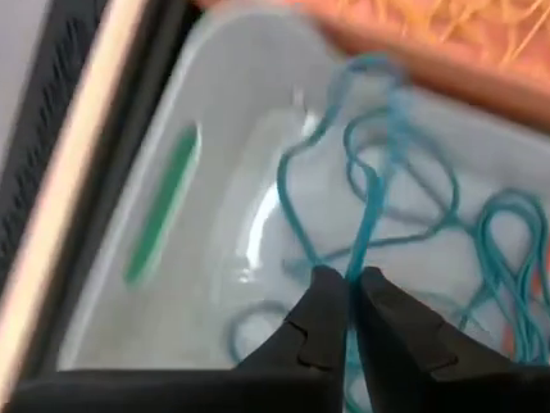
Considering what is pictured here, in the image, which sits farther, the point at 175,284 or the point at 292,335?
the point at 175,284

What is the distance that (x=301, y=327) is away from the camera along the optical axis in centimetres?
7.0

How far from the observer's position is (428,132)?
17.7cm

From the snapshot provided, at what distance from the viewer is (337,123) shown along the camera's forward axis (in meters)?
0.19

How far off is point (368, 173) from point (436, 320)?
4.90 inches

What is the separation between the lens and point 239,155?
0.645ft

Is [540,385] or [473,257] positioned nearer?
[540,385]

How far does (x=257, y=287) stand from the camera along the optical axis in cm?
19.5

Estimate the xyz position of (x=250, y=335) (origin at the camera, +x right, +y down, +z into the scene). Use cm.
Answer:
(-1.1, 6.0, 19.4)

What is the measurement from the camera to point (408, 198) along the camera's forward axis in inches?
7.31

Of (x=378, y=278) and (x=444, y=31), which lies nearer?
(x=378, y=278)

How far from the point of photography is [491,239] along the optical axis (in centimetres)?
18.1

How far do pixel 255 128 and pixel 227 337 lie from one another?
9.9 centimetres

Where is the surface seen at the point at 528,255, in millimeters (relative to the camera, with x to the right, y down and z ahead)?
(115, 22, 178)

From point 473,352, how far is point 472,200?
140 mm

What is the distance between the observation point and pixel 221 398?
0.04 metres

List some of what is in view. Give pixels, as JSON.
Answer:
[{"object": "teal rubber band", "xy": [369, 200]}]
